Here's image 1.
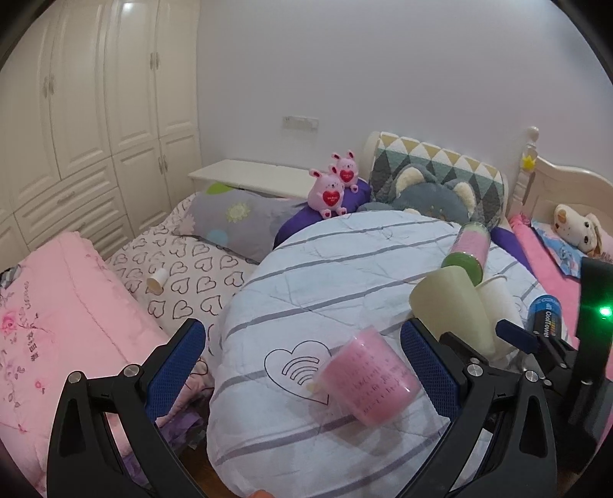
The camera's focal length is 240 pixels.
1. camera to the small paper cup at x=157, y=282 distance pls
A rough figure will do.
78 cm
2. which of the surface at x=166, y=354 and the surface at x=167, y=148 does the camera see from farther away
The surface at x=167, y=148
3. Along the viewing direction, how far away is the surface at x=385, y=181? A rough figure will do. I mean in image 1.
96 cm
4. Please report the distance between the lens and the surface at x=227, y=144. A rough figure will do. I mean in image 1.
153 cm
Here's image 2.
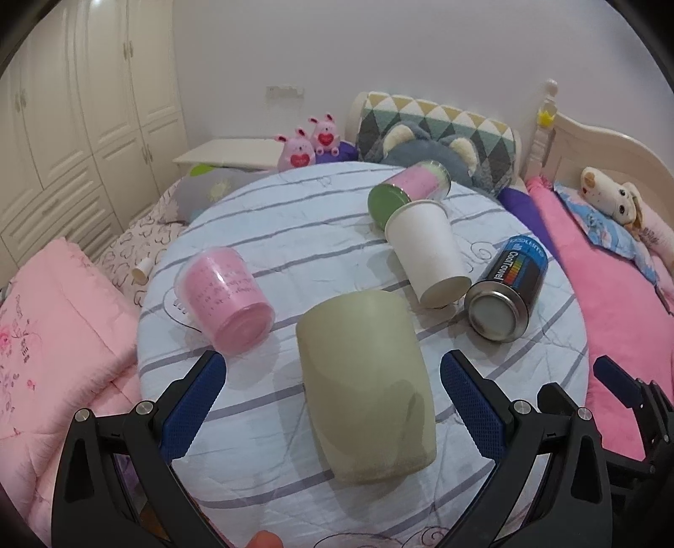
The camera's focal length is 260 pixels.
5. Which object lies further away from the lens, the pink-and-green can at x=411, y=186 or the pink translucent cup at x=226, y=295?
The pink-and-green can
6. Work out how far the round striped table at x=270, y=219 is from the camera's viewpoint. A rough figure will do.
32 cm
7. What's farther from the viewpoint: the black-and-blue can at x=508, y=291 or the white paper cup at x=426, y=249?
The white paper cup
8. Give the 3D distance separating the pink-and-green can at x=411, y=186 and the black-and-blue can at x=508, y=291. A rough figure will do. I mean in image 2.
16 cm
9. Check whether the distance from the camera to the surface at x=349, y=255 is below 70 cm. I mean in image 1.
Yes
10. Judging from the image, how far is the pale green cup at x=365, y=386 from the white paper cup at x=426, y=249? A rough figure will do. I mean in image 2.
14 cm
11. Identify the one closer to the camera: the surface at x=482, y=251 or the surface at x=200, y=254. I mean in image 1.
The surface at x=482, y=251
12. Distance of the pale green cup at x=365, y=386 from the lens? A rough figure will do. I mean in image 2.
12 cm
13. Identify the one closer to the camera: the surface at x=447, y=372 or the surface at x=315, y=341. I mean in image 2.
The surface at x=447, y=372
